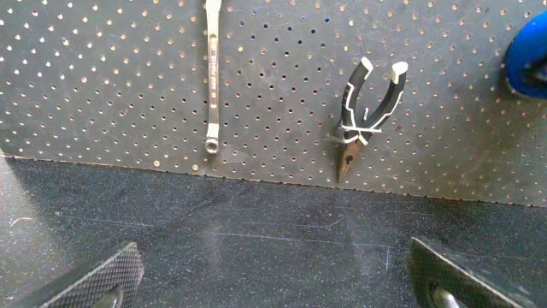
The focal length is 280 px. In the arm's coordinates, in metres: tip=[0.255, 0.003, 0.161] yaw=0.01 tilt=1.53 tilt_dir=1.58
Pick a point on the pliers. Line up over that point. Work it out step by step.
Pliers: pixel (349, 104)
Spot straight below the gripper: below the image
Error right in the image ~ 0.076 m
Error up in the image ~ 0.228 m
Image right, in the arm's axes = (cos(yaw), sin(yaw)) = (cos(0.01), sin(0.01)) = (1.000, 0.010)
Image up, in the arm's axes = (-sin(yaw), cos(yaw)) = (-0.010, 1.000)
Move = error right * image right + error up * image up = 0.076 * (1.000, 0.010) + 0.228 * (-0.010, 1.000) = (0.074, 0.229) m
Goal = tip + move = (0.255, 0.003) + (0.074, 0.229) = (0.329, 0.232) m
Distance to move = sqrt(0.074**2 + 0.229**2) = 0.241 m
Lined up before moving (within 0.02 m)? 0.241 >= 0.02, so no
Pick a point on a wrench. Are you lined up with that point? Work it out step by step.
Wrench: pixel (210, 77)
Spot straight below the gripper: below the image
Error right in the image ~ -0.080 m
Error up in the image ~ 0.238 m
Image right, in the arm's axes = (cos(yaw), sin(yaw)) = (cos(0.01), sin(0.01)) = (1.000, 0.010)
Image up, in the arm's axes = (-sin(yaw), cos(yaw)) = (-0.010, 1.000)
Move = error right * image right + error up * image up = -0.080 * (1.000, 0.010) + 0.238 * (-0.010, 1.000) = (-0.082, 0.237) m
Goal = tip + move = (0.255, 0.003) + (-0.082, 0.237) = (0.173, 0.240) m
Distance to move = sqrt((-0.082)**2 + 0.237**2) = 0.251 m
Lined up (within 0.02 m)? 0.251 >= 0.02, so no
